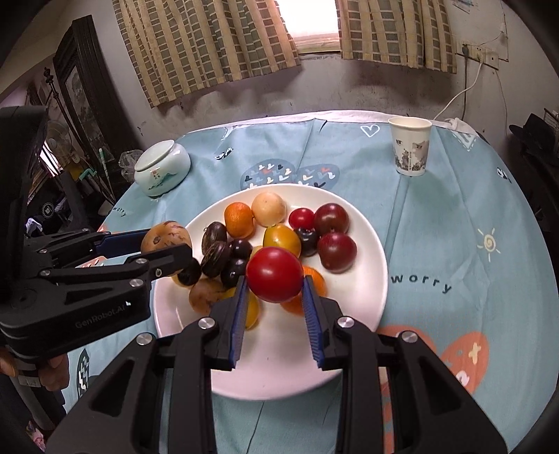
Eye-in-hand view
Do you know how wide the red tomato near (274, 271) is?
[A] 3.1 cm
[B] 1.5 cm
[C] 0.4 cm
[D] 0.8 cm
[A]
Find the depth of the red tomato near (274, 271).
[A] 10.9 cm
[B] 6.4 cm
[A]
